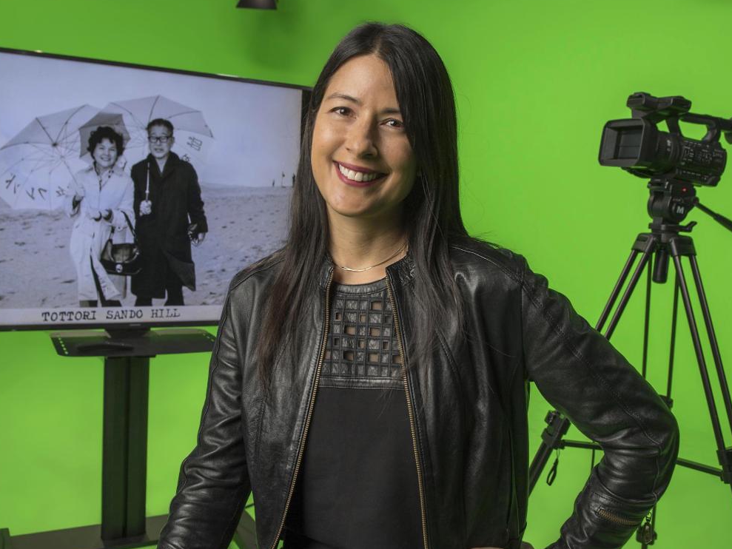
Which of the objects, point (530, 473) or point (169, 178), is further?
point (169, 178)

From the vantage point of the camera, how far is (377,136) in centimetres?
130

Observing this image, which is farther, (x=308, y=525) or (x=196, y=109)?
(x=196, y=109)

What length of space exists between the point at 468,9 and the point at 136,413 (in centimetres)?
247

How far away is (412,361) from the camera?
1.31 m

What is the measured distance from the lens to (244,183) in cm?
276

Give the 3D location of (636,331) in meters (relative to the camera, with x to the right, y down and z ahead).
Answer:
(1.07, 0.22, 3.31)

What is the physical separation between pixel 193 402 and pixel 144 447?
140 centimetres

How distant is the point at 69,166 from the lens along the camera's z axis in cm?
250

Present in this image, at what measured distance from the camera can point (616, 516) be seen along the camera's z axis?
1310 mm

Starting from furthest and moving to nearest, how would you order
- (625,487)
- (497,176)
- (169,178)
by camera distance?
(497,176) > (169,178) > (625,487)

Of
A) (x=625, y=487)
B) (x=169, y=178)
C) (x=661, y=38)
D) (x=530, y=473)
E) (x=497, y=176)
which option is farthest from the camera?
(x=497, y=176)

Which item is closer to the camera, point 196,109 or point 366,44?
point 366,44

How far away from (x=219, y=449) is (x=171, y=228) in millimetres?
1354

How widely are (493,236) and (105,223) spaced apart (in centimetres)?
199

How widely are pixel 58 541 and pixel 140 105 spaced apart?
147cm

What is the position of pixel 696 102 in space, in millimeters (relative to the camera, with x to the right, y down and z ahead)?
(1215, -634, 3060)

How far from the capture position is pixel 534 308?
1272 mm

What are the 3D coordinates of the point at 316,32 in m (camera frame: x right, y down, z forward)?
(-0.29, -1.39, 4.74)

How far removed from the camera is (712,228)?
3.02m

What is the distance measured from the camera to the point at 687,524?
9.71 feet

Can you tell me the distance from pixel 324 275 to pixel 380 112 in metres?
0.30

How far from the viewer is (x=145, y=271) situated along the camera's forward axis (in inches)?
102
